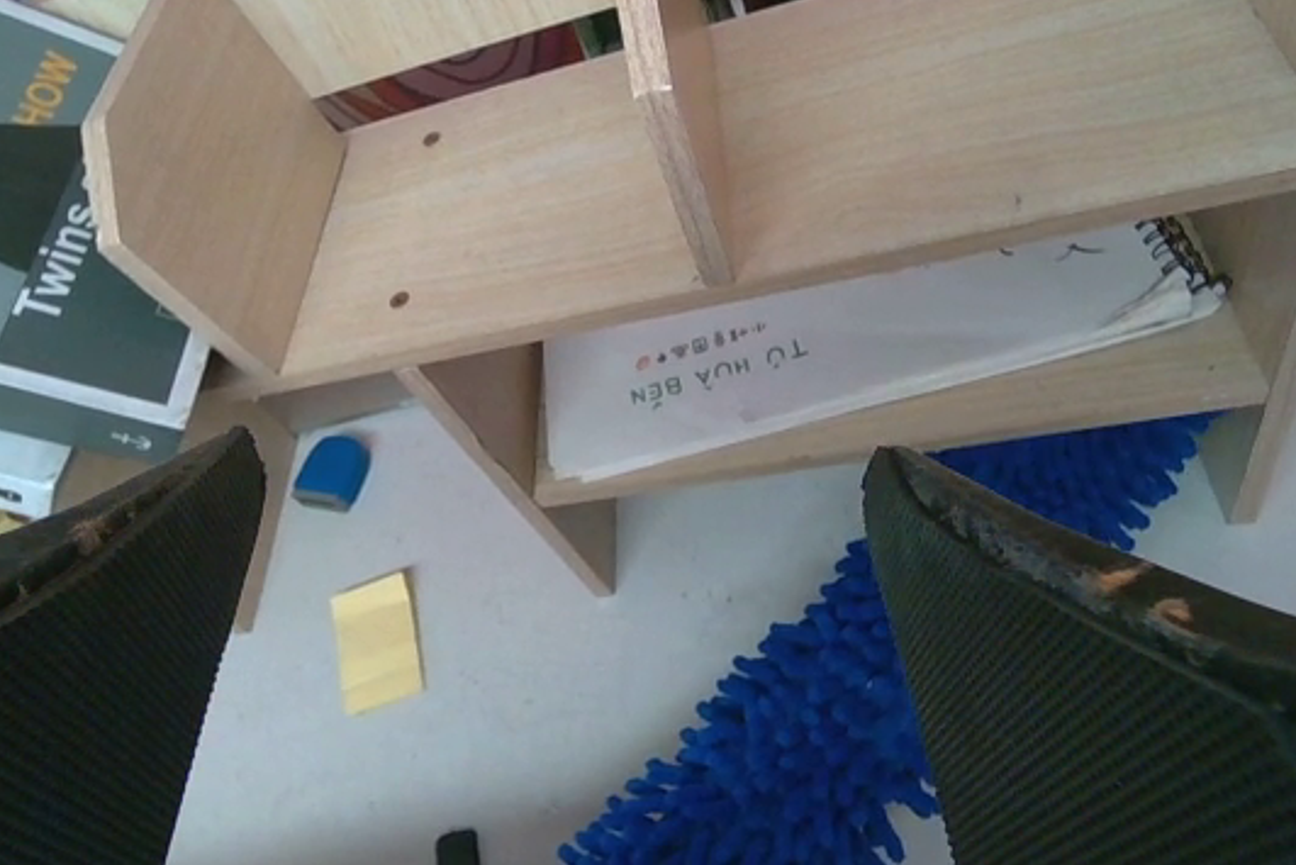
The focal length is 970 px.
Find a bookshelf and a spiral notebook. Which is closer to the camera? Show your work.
Bookshelf: pixel (1129, 64), depth ≈ 32.3 cm
Spiral notebook: pixel (649, 393), depth ≈ 45.8 cm
Comparison: 32.3 < 45.8
Closer to the camera: bookshelf
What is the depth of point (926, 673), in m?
0.126
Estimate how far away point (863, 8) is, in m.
0.387
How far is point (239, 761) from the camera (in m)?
0.580
